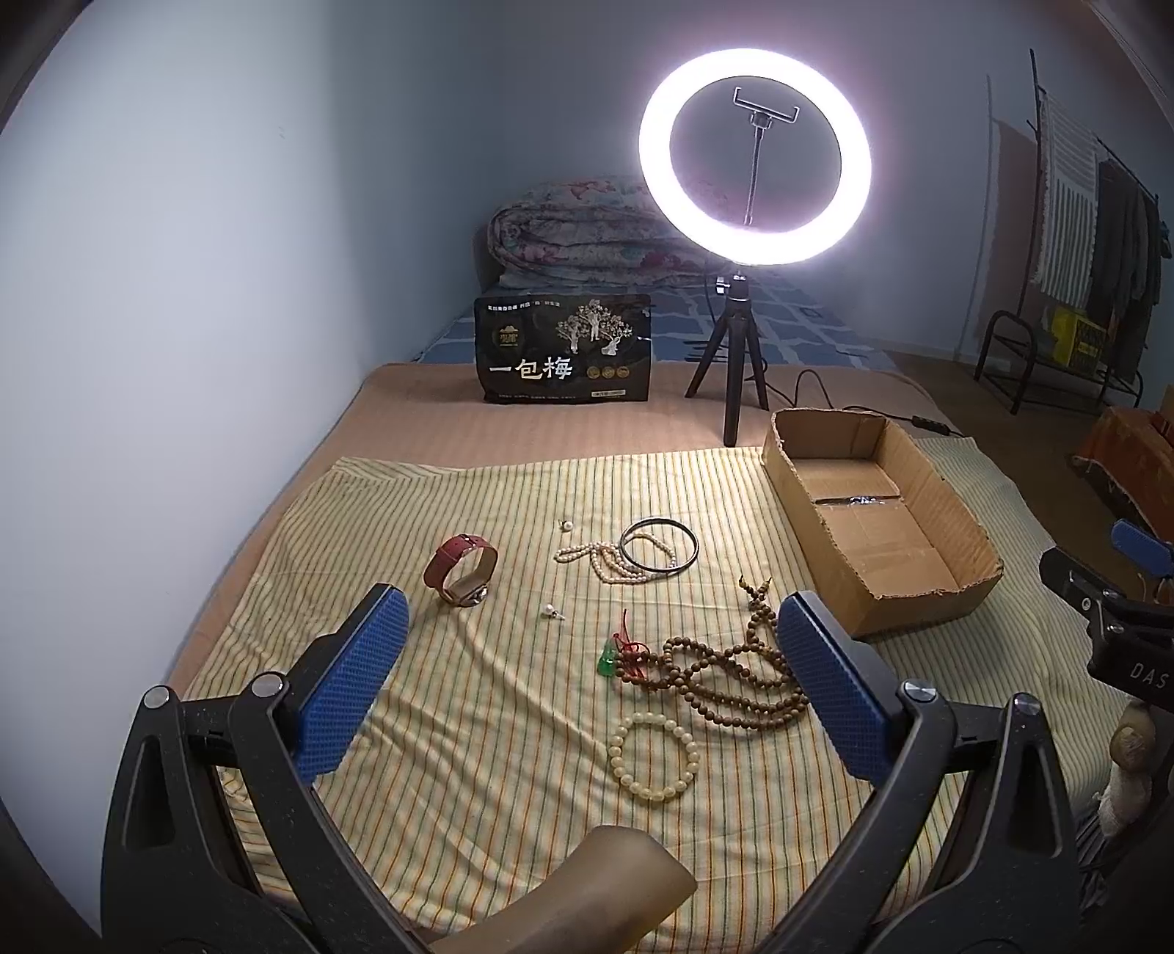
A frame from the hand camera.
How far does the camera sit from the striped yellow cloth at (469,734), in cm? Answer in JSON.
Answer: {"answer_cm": 25.6}
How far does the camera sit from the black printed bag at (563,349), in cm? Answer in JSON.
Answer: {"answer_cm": 58.7}
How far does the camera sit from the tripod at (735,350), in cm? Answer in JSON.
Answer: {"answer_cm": 51.2}
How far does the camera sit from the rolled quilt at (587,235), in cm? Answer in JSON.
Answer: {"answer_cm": 114.7}
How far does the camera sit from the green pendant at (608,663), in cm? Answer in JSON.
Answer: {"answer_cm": 30.1}
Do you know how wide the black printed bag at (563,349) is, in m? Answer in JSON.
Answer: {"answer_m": 0.147}
